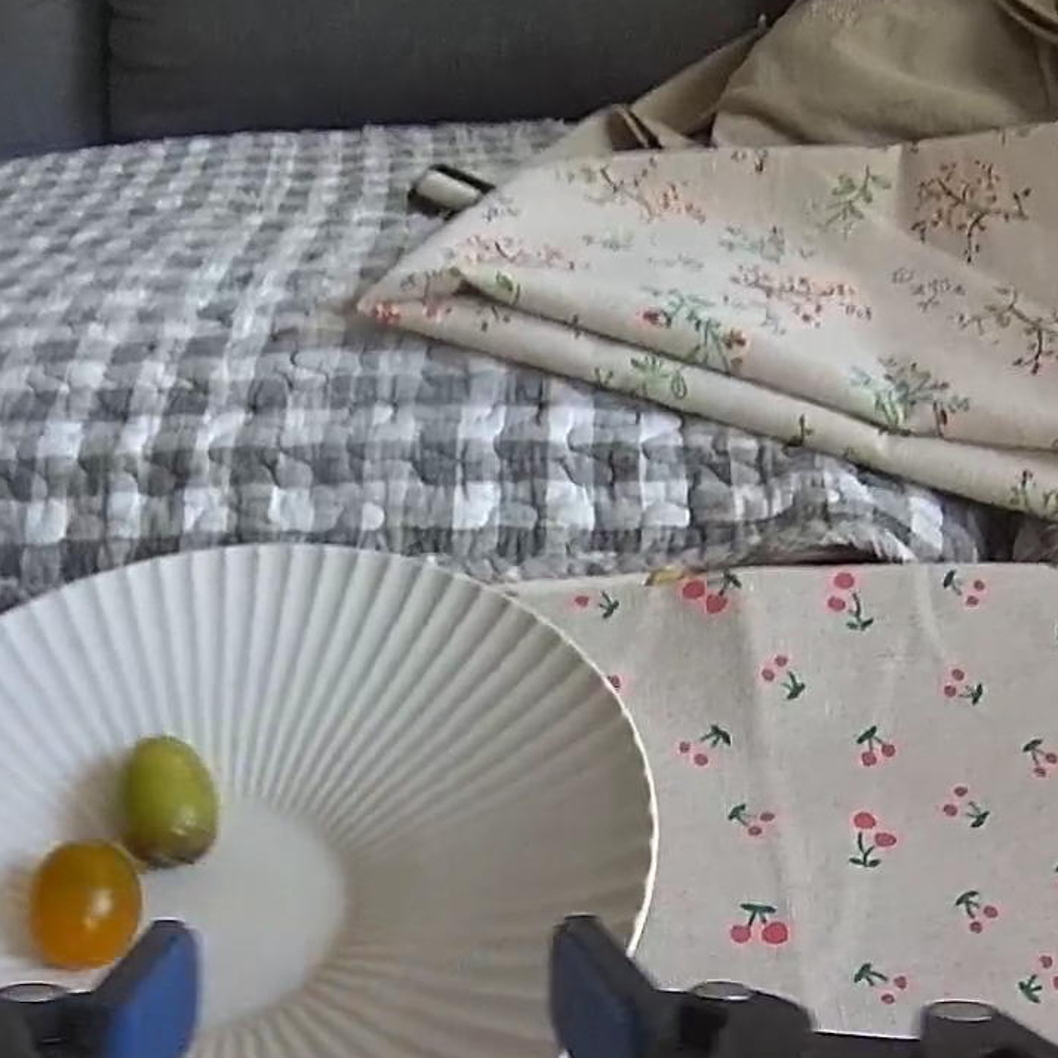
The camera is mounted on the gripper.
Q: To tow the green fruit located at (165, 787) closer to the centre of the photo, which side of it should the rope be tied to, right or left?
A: Right.
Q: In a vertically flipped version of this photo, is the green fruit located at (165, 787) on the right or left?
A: Left.
